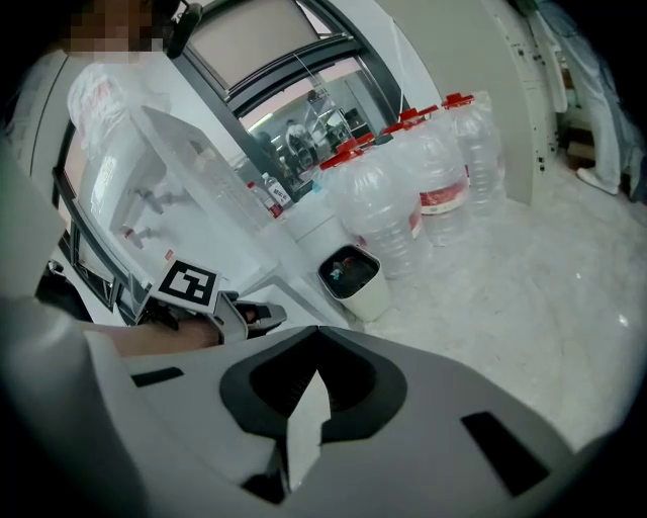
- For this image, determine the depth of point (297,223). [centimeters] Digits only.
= 64.6
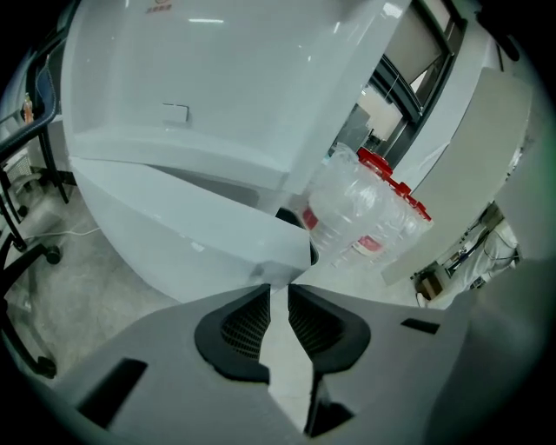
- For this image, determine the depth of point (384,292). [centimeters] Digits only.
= 65.3
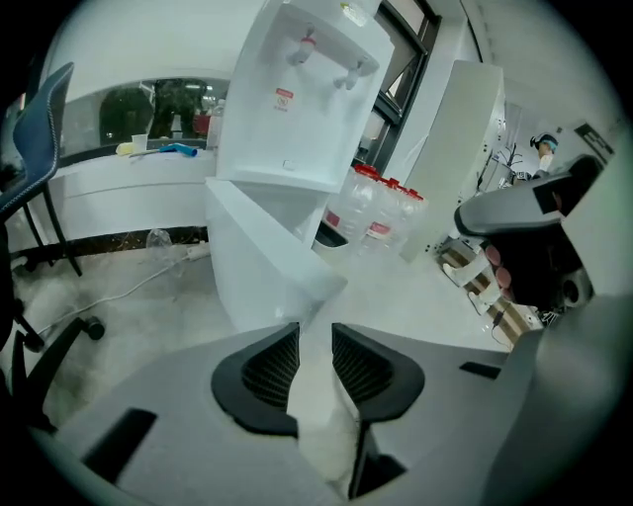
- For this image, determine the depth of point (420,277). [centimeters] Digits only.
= 102.8
